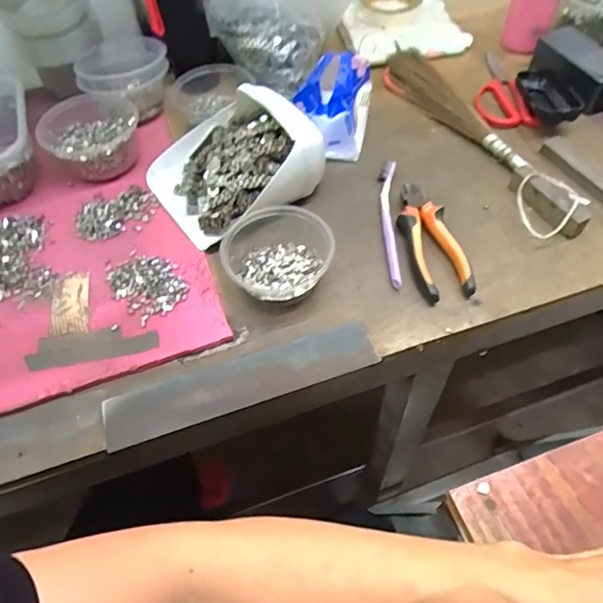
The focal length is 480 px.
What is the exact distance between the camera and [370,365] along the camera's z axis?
1.458ft

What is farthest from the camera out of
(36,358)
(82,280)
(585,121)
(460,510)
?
(585,121)

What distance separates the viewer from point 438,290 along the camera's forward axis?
476 mm

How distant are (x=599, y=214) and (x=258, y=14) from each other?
0.48m

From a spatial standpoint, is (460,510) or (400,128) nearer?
(460,510)

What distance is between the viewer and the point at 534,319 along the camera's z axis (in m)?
0.49

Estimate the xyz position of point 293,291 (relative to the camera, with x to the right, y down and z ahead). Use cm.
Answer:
(-0.7, -0.9, 45.0)

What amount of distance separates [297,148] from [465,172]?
21.7cm

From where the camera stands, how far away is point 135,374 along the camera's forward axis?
0.45m

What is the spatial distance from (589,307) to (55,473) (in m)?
0.54

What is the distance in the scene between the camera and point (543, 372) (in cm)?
114.7

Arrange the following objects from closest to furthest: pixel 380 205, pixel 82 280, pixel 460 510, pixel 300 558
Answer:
1. pixel 300 558
2. pixel 460 510
3. pixel 82 280
4. pixel 380 205

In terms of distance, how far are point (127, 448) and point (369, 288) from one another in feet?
0.88

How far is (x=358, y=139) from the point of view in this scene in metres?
0.62

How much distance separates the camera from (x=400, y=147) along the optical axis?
599mm

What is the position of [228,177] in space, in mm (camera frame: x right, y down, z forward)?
(-78, -134, 522)

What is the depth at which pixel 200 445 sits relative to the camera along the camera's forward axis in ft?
1.50

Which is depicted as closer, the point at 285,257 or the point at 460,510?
the point at 460,510

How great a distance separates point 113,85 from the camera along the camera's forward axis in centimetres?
60.0

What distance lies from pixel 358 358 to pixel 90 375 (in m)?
0.24

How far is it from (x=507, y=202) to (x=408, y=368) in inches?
8.95

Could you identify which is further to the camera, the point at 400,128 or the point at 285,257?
the point at 400,128

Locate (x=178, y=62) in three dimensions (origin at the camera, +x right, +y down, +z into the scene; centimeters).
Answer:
(-16.3, -31.7, 64.1)
